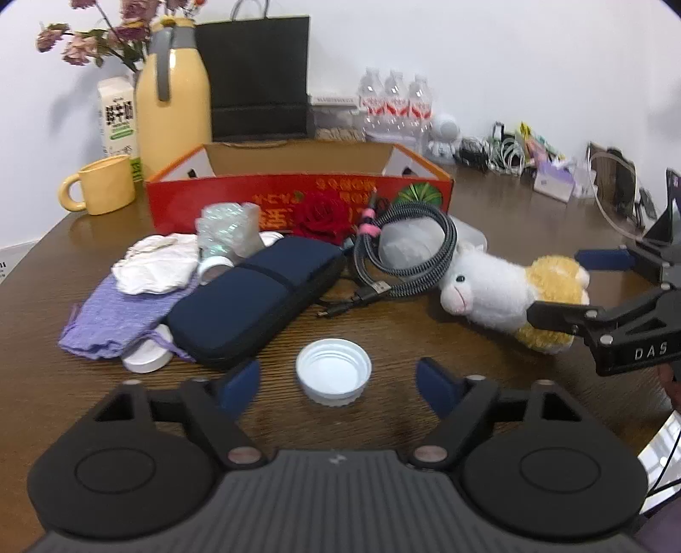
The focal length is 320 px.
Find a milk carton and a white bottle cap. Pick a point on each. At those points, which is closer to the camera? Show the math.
Milk carton: at (117, 115), depth ~ 44.0 cm
White bottle cap: at (333, 371), depth ~ 17.1 cm
Depths: 17.1 < 44.0
Closer to the camera: white bottle cap
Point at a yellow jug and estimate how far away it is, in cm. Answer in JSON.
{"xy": [175, 98], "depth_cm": 39.4}
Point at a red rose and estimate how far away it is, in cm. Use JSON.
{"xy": [324, 213], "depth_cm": 28.9}
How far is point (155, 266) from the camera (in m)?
0.23
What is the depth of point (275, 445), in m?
0.14
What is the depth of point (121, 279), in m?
0.21
